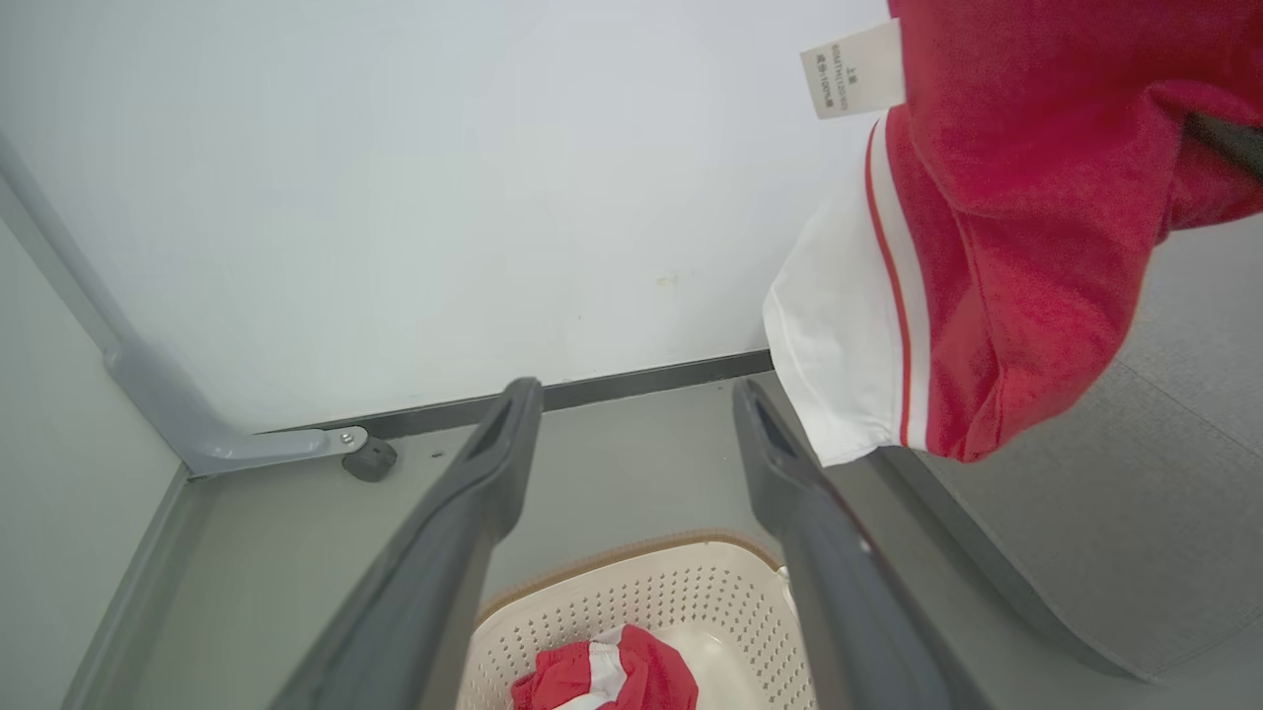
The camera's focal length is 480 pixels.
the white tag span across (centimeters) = 3
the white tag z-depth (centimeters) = 16
